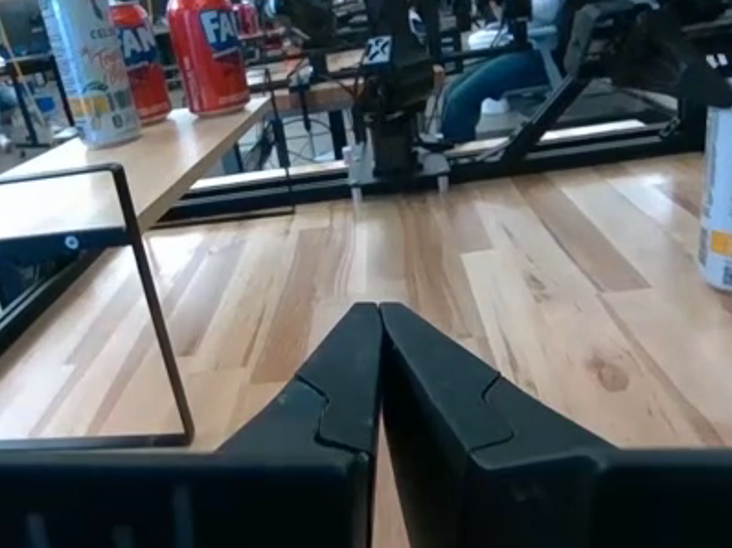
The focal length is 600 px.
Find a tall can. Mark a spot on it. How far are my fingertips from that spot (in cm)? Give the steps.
Where the fingertips would meet: pixel (382, 331), depth: about 11.0 cm
Tall can: pixel (203, 21), depth: about 57.0 cm
Forward = object depth - fingertip depth = 57.0 - 11.0 = 46.0 cm
Right of the fingertips: about -12.9 cm
Down from the fingertips: about -21.7 cm
Total distance = sqrt(forward^2 + right^2 + down^2) = sqrt(46.0^2 + (-12.9)^2 + (-21.7)^2) = 52.5 cm
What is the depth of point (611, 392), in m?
0.353
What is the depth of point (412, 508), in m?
0.081
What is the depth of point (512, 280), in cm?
50.0
